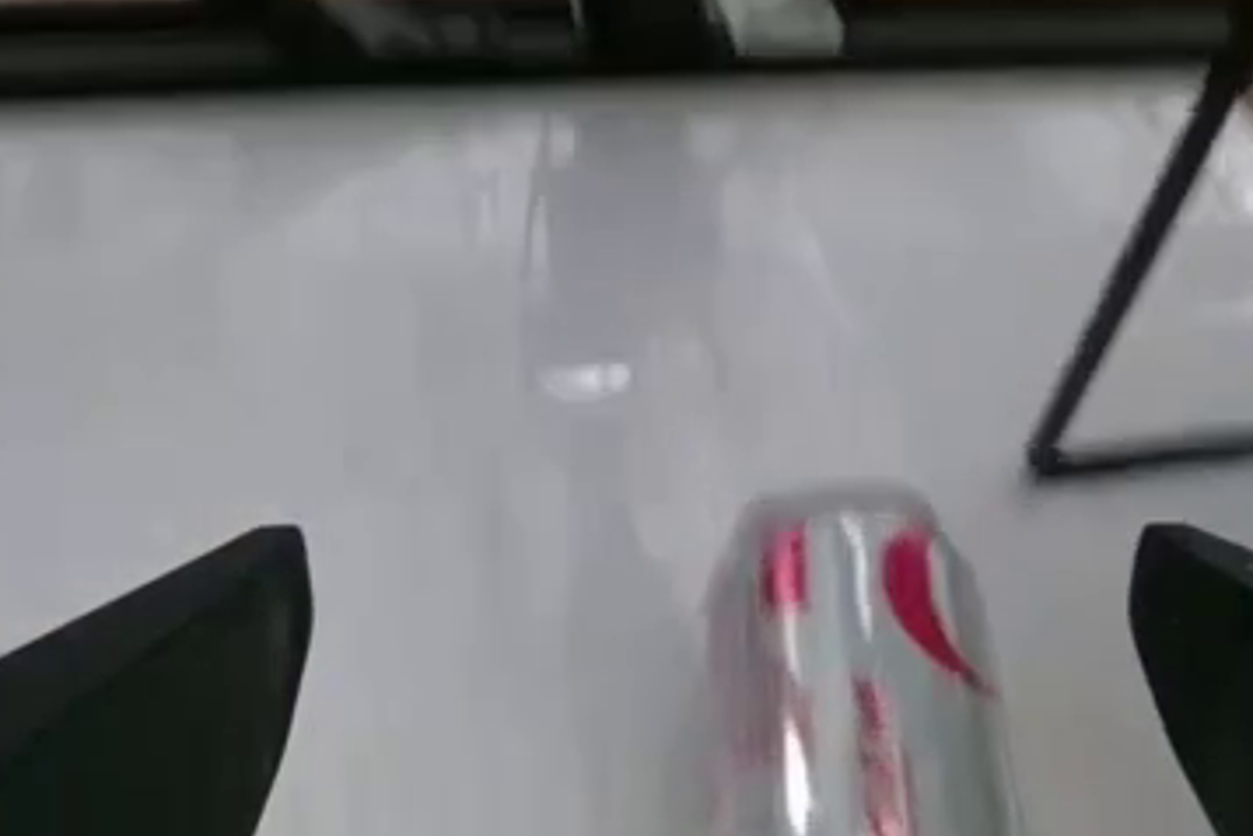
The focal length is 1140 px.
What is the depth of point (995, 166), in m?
0.48
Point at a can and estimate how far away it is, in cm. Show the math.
Position in the image: (866, 757)
Opposite edges: (715, 760), (1002, 760)
Apparent size = 1002 - 715 = 287 px
True size ~ 6.1 cm
Depth = focal length * true size / apparent size = 1140 * 6.1 / 287 = 24.2 cm
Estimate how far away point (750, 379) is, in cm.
38.6
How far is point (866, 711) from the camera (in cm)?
22.8
